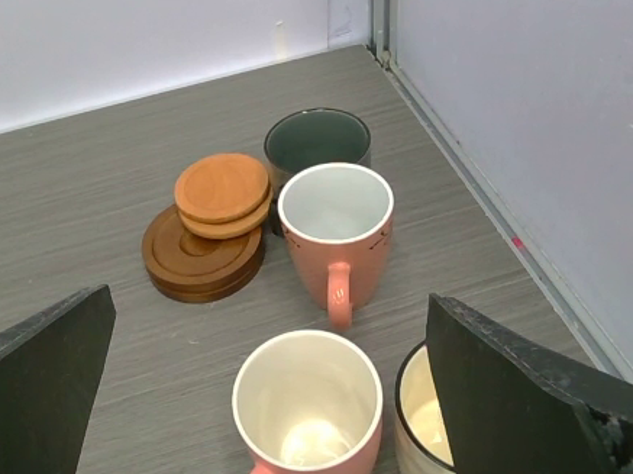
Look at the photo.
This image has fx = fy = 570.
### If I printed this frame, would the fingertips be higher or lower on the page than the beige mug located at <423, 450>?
In the frame, the fingertips appear higher than the beige mug located at <423, 450>.

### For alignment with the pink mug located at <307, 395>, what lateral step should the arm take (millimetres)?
Close to 23 mm right.

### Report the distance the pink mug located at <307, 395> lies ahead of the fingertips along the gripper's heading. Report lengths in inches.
Around 2.9 in forward.

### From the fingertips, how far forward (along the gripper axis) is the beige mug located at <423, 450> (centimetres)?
2.7 cm along the approach axis.

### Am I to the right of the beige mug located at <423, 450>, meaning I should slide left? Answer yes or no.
no

